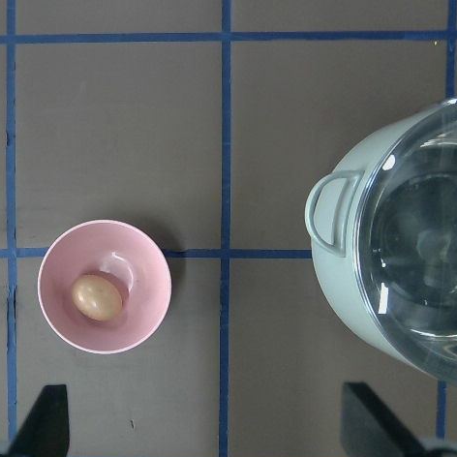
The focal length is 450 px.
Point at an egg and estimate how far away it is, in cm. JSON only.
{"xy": [98, 295], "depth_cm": 46.7}
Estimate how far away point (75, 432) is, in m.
0.511
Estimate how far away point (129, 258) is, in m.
0.496
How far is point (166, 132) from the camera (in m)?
0.498
